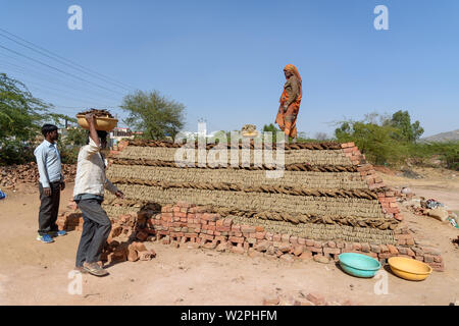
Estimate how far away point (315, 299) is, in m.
2.902
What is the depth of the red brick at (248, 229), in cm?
455.9
